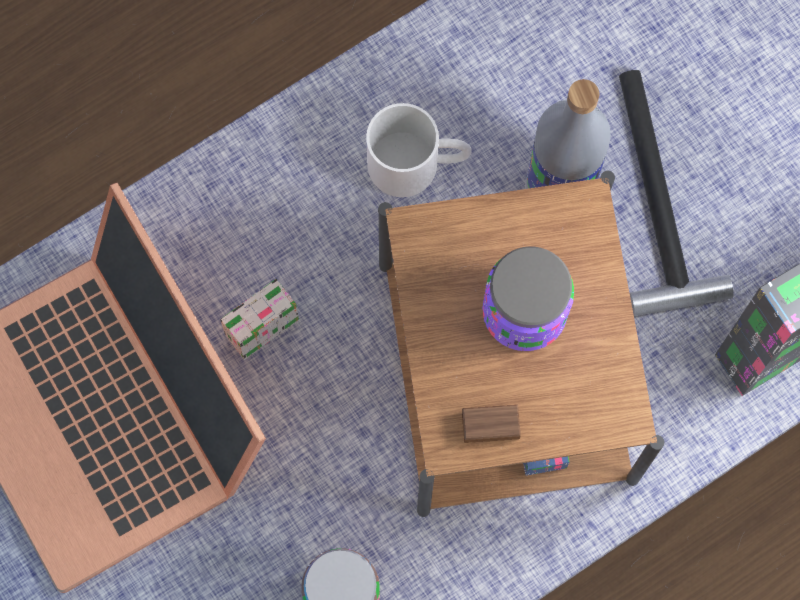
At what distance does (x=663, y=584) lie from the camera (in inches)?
121.64

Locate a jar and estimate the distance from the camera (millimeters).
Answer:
(528, 298), 1913 millimeters

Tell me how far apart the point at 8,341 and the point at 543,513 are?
606 mm

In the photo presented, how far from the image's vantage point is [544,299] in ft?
6.276

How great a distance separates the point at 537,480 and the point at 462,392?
0.226 meters

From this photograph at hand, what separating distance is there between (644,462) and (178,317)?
1.611ft

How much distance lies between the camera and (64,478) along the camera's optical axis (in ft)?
7.099

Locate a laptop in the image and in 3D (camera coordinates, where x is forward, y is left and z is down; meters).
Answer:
(114,408), at (2.183, 0.306, 0.116)

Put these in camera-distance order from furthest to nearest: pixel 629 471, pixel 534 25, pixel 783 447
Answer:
pixel 783 447
pixel 534 25
pixel 629 471

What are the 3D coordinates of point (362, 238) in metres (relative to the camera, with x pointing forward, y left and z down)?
(2.247, 0.041, -0.068)

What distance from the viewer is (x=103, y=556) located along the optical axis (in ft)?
7.030

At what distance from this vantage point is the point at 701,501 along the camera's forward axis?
3.123m

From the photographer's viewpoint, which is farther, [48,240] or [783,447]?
[783,447]

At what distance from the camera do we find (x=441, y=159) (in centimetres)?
224.4

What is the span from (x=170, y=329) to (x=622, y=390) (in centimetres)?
46.6

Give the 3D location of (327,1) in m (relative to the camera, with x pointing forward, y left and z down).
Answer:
(3.333, 0.119, -0.489)

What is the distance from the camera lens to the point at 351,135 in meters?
2.278

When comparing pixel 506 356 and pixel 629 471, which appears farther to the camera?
pixel 629 471

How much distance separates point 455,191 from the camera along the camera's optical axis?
2.261 meters
